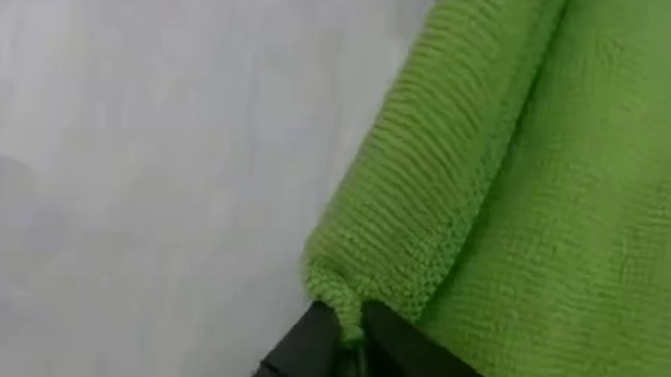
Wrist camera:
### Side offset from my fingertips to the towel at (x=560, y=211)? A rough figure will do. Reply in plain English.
The lateral offset of the towel at (x=560, y=211) from the gripper fingertips is 4 cm right.

